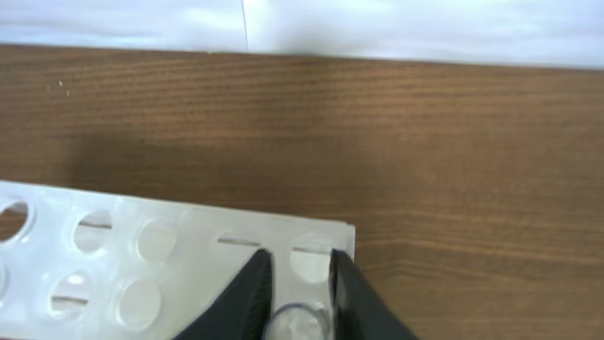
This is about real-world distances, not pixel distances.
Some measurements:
the point at column 526, row 77 distance from the point at column 365, row 246: 0.213 m
the point at column 129, row 152 depth (from camera): 0.228 m
the point at column 570, row 285 to the point at column 412, row 120 dist: 0.157 m
